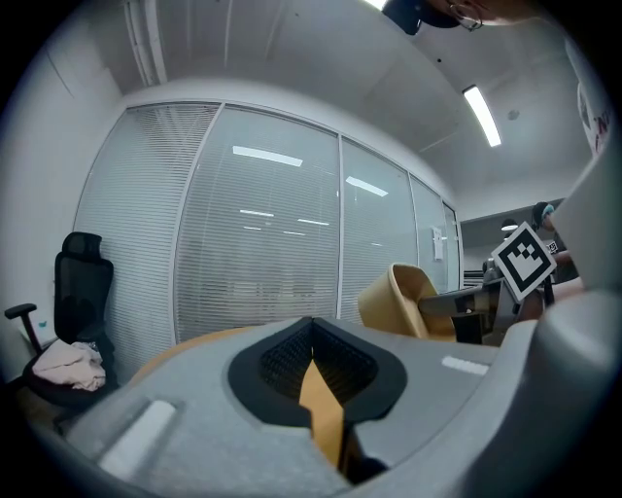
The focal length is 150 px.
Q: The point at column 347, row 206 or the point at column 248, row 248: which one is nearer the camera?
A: point at column 248, row 248
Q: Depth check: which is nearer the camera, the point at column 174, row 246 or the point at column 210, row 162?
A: point at column 174, row 246
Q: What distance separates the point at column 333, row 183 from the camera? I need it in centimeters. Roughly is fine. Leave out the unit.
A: 115
